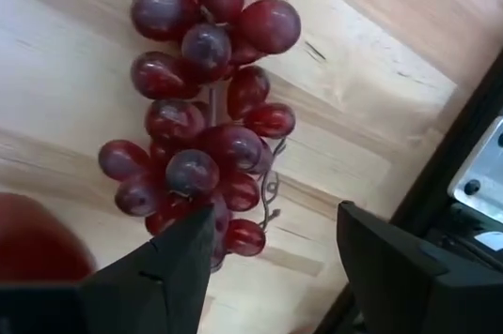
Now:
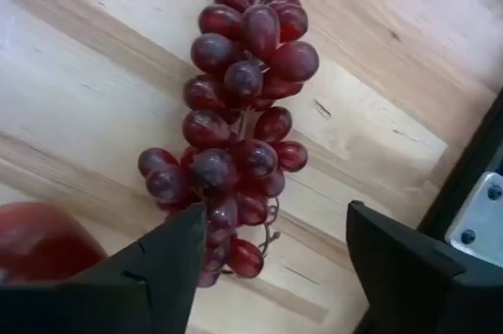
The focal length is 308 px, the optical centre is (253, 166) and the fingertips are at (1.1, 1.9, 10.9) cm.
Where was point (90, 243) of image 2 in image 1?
[62, 230]
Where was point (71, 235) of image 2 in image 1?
[41, 227]
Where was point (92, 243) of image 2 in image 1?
[64, 229]
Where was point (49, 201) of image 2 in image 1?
[5, 181]
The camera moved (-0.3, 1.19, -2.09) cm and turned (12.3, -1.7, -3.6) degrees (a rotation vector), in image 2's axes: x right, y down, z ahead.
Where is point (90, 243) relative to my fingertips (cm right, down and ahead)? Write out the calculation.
In image 1: (62, 230)
Lens distortion: small
With the camera's turn undone = (62, 230) rotated by (-12.3, 1.7, 3.6) degrees = (56, 288)
Parallax in y = 288 - 243 = 45 px
Pixels from centre = 288 - 166 = 122 px
Depth = (focal length × move down - pixels from centre × move ahead) / parallax = (308 × 1.19 - 122 × (-2.09)) / 45 = (366.52 - (-254.98)) / 45 = 621.5 / 45 = 13.8 cm
Right of the camera = (x - centre x) × depth / focal length = (90 - 253) × 13.8 / 308 = -7.3 cm
Down from the camera = (y - centre y) × depth / focal length = (243 - 166) × 13.8 / 308 = 3.5 cm
Offset = (right, down, depth) - fingertips = (-7.3, 3.5, 13.8) - (1.1, 1.9, 10.9) = (-8.4, 1.6, 2.9) cm
Is that point where the fingertips would close? no
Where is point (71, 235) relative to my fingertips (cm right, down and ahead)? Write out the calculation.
In image 1: (41, 227)
Lens distortion: small
With the camera's turn undone = (41, 227) rotated by (-12.3, 1.7, 3.6) degrees = (36, 284)
Parallax in y = 284 - 235 = 49 px
Pixels from centre = 284 - 166 = 118 px
Depth = (focal length × move down - pixels from centre × move ahead) / parallax = (308 × 1.19 - 118 × (-2.09)) / 49 = (366.52 - (-246.62)) / 49 = 613.14 / 49 = 12.5 cm
Right of the camera = (x - centre x) × depth / focal length = (71 - 253) × 12.5 / 308 = -7.4 cm
Down from the camera = (y - centre y) × depth / focal length = (235 - 166) × 12.5 / 308 = 2.8 cm
Offset = (right, down, depth) - fingertips = (-7.4, 2.8, 12.5) - (1.1, 1.9, 10.9) = (-8.5, 0.9, 1.6) cm
Is that point where the fingertips would close? no
